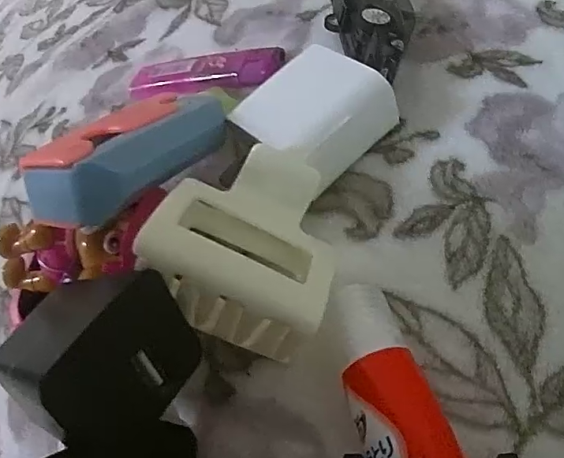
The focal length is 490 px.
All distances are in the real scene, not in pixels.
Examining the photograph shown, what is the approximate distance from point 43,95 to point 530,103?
0.280 meters

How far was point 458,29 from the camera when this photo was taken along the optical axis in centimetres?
18.3

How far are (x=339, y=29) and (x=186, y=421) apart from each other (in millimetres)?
161

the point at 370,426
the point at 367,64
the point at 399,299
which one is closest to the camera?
the point at 370,426

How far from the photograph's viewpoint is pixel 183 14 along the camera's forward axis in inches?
10.35

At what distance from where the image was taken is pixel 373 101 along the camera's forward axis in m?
0.148

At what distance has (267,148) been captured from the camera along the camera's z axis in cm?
13.8

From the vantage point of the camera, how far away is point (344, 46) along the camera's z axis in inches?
7.49

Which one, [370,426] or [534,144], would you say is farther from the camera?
[534,144]

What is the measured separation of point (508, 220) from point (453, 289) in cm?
2.8

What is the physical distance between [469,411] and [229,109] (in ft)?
0.424

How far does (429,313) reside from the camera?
0.129 m

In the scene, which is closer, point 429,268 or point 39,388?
point 39,388

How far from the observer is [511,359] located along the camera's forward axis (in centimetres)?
11.5

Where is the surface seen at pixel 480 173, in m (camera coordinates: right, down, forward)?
(0.062, -0.019, 0.145)

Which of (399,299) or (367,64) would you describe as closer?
(399,299)

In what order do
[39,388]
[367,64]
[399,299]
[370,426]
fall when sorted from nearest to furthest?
[39,388], [370,426], [399,299], [367,64]

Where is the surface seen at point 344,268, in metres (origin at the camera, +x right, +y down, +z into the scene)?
(0.019, 0.012, 0.146)

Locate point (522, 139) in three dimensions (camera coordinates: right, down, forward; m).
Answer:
(0.077, -0.033, 0.147)

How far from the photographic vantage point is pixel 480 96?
0.161 metres

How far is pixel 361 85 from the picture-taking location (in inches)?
5.79

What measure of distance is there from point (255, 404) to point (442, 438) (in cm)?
5.7
